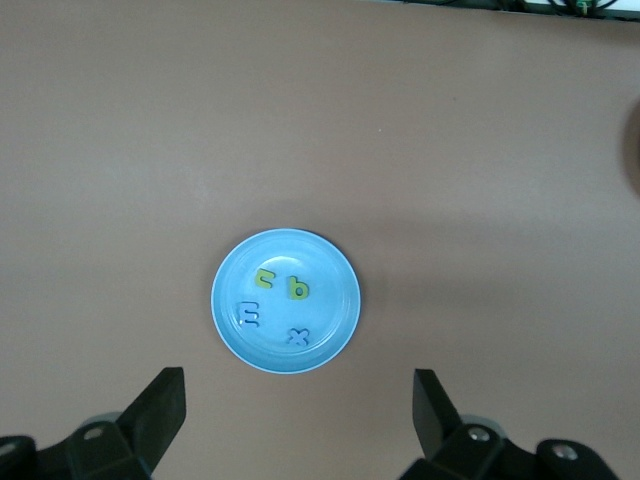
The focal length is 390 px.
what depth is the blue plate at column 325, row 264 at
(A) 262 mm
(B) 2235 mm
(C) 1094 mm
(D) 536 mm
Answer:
(D)
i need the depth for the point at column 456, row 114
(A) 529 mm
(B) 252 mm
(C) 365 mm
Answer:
(A)
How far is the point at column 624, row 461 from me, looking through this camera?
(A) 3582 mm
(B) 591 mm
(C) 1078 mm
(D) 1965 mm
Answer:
(B)
